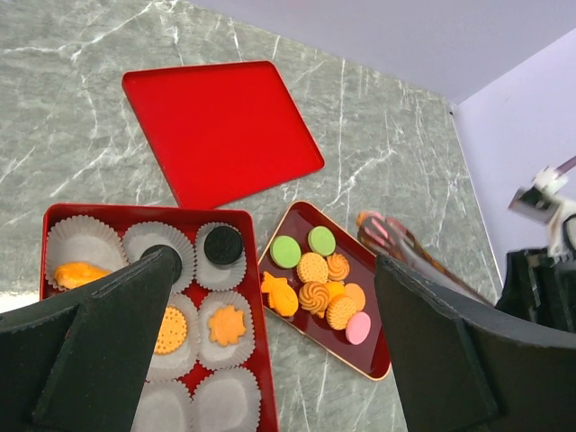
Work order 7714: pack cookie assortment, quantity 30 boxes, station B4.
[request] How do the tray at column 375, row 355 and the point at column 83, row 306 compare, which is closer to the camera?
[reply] The point at column 83, row 306
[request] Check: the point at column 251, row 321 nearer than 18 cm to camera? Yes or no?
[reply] No
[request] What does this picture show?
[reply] It shows a gripper's view of assorted cookies being sorted between a red tray and a red box lined with paper cups.
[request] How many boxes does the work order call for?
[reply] The work order calls for 30 boxes.
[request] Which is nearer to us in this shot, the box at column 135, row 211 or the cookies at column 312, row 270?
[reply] The box
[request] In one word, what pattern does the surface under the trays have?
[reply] Marble
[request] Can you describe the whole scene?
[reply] A red box with pale paper cups, some of them holding cookies or dark round pieces, sits on a grey marbled surface beside a smaller red tray of assorted cookies and green and pink discs. A flat red panel lies behind them, and a blurry mechanical arm reaches in from the right. Two dark gripper fingers show at the bottom of the view.
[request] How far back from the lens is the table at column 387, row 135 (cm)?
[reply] 68.9 cm
